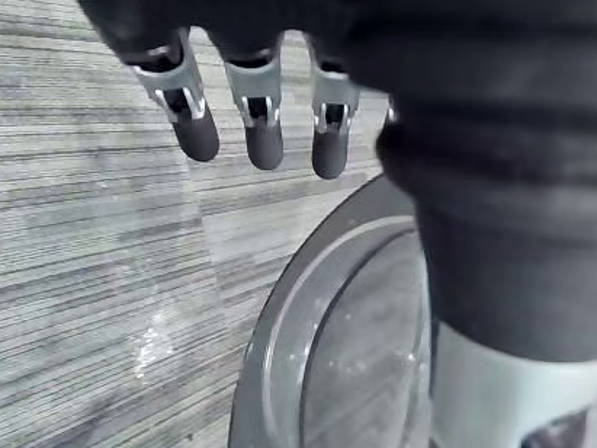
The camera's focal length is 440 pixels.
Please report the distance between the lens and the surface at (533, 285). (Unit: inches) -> 2 in.
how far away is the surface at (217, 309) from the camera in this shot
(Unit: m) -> 0.68 m.
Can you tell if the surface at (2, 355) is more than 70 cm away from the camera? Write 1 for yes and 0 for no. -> 0
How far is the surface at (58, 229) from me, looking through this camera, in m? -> 0.55 m.
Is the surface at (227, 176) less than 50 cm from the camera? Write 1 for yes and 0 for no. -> 0
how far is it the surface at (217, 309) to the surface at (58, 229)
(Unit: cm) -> 24 cm.
